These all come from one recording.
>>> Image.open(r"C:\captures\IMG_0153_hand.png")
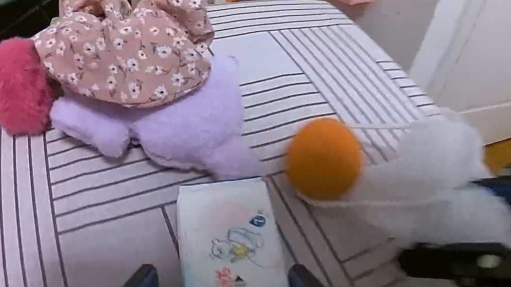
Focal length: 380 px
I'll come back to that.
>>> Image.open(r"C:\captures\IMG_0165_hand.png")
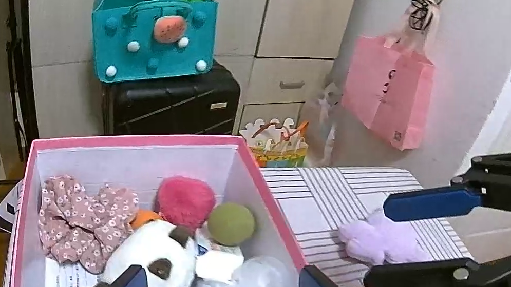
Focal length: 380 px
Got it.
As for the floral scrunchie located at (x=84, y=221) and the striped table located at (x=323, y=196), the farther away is the striped table.
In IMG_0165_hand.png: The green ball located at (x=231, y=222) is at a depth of 34.3 centimetres.
